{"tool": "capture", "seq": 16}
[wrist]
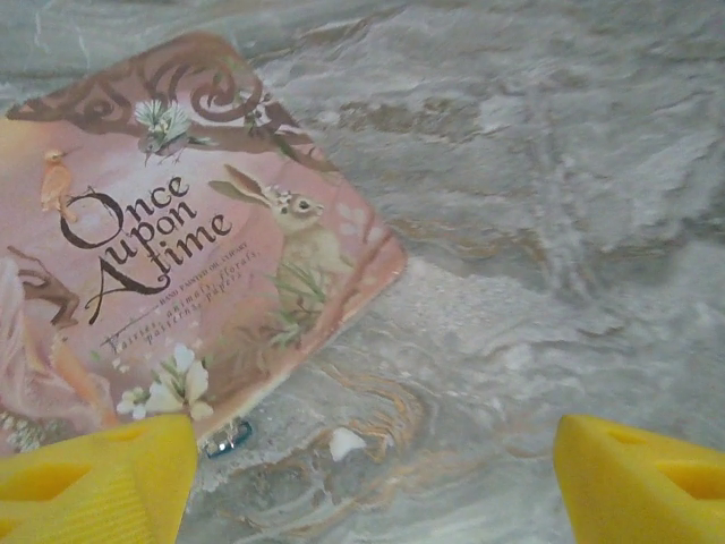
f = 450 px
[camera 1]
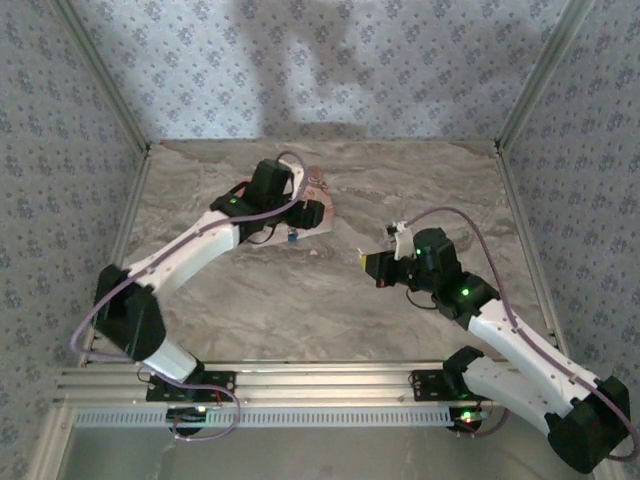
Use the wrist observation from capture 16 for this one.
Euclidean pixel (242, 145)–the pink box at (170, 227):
5.5 centimeters
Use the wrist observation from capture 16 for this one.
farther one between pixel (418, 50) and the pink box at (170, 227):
Pixel (418, 50)
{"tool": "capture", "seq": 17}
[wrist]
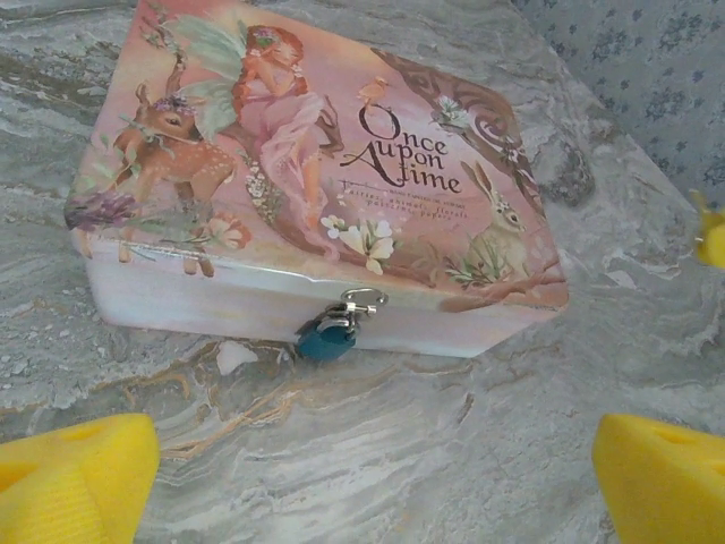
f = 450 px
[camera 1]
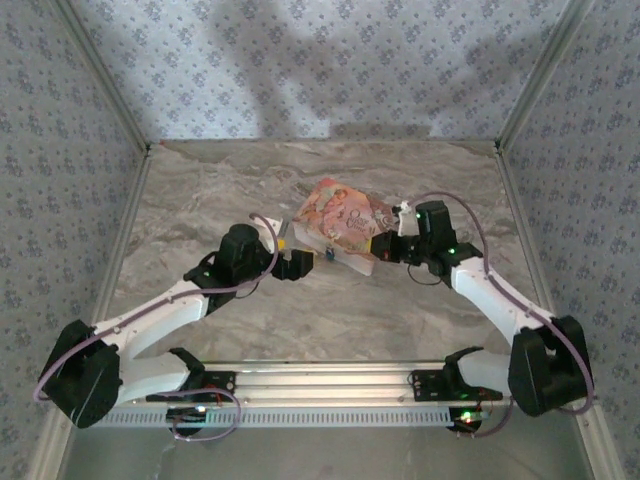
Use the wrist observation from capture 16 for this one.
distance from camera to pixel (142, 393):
18.3 centimeters
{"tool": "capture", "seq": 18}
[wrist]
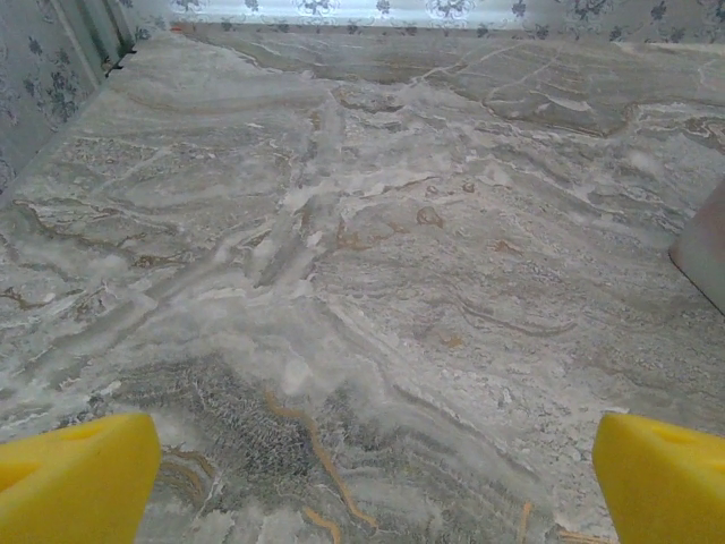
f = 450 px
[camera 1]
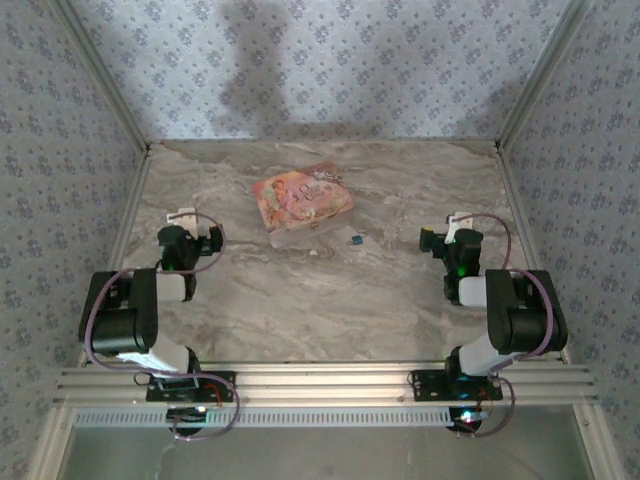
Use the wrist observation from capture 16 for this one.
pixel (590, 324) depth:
32.9 centimeters
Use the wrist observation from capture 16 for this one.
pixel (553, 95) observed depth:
39.5 centimeters
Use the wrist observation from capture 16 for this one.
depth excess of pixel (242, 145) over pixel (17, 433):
5.6 centimeters
